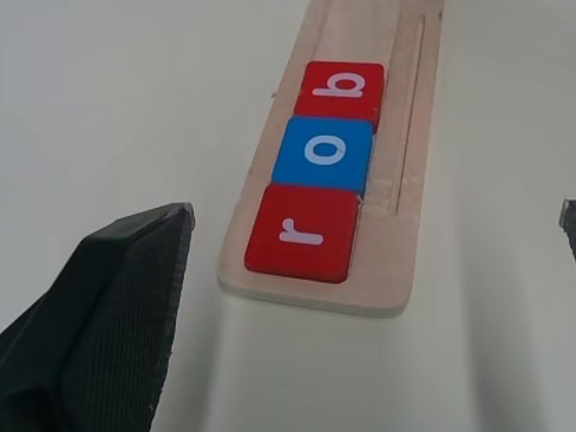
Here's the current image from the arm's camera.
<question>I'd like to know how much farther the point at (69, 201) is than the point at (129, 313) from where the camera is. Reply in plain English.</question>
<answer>Seen from the camera, the point at (69, 201) lies further off than the point at (129, 313) by about 120 mm.</answer>
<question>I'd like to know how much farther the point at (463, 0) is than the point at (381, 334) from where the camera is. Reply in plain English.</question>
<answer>Seen from the camera, the point at (463, 0) lies further off than the point at (381, 334) by about 75 mm.</answer>
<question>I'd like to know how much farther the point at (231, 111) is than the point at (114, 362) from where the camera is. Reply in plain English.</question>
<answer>Seen from the camera, the point at (231, 111) lies further off than the point at (114, 362) by about 138 mm.</answer>
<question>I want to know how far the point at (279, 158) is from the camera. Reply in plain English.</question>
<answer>From the lens, the point at (279, 158) is about 175 mm away.</answer>
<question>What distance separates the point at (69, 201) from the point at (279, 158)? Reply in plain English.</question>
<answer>The point at (69, 201) and the point at (279, 158) are 76 mm apart.</answer>
